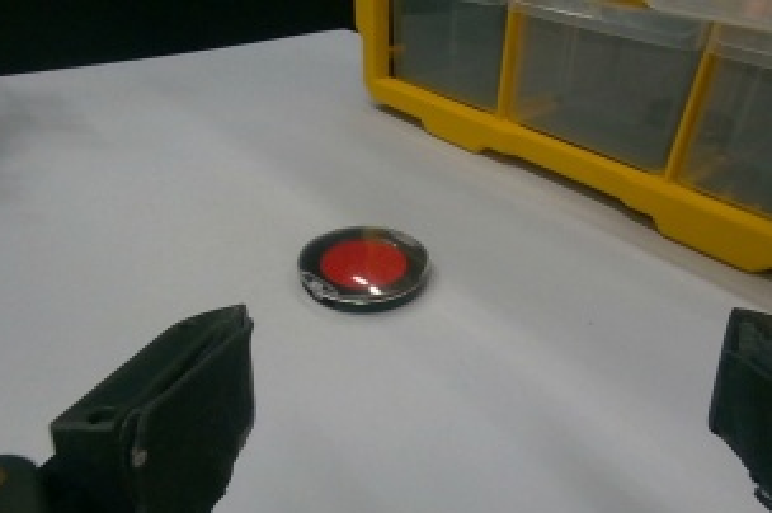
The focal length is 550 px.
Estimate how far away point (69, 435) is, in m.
0.06
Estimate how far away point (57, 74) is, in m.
0.49
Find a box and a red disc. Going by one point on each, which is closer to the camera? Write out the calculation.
Box: at (608, 57), depth ~ 29.8 cm
Red disc: at (364, 262), depth ~ 25.8 cm
Depths: 25.8 < 29.8
Closer: red disc
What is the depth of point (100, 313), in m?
0.23
